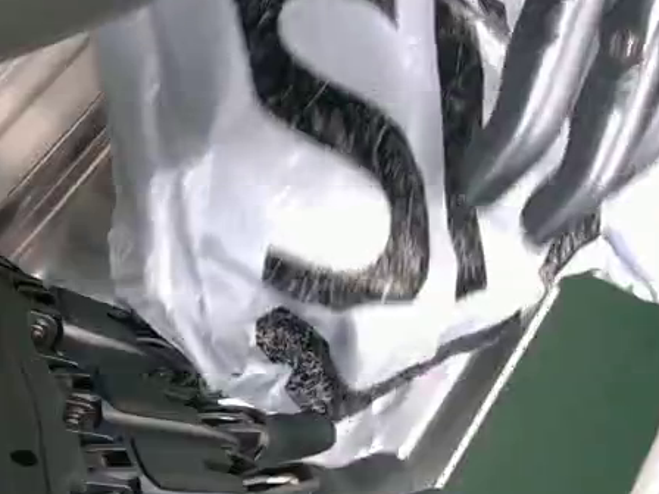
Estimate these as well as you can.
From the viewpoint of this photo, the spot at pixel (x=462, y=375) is 30.1 centimeters away.
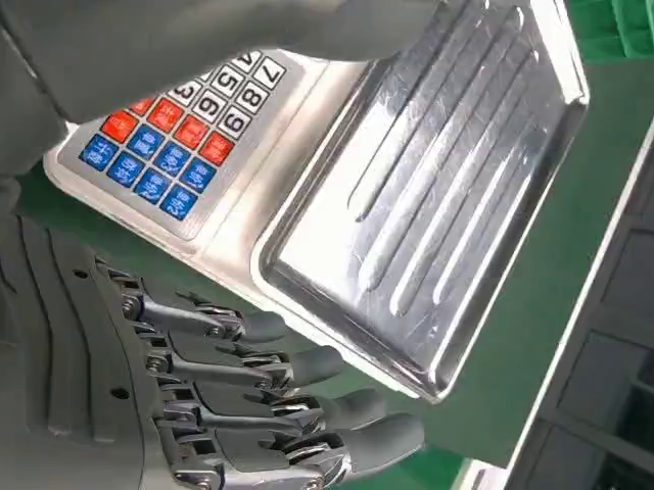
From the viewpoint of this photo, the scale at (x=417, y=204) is 29.8 centimeters away.
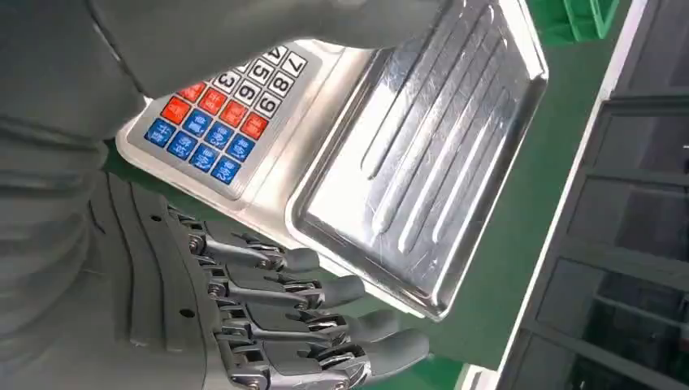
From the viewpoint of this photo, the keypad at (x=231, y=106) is 21.7 centimeters away.
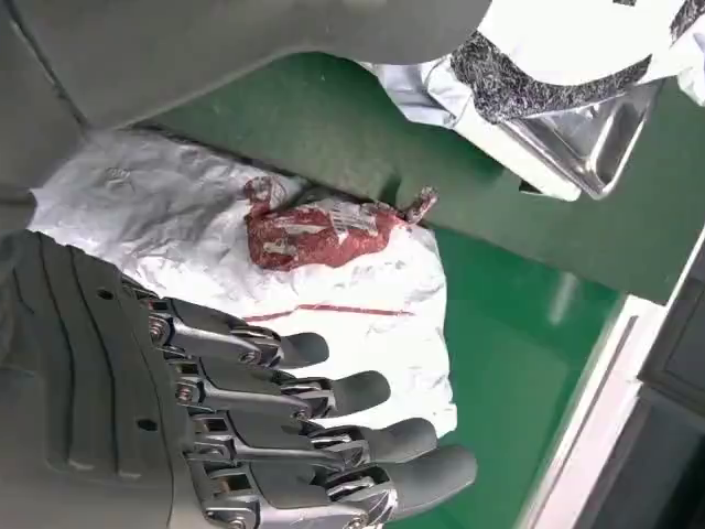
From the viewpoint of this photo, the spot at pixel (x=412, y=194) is 34.1 centimeters away.
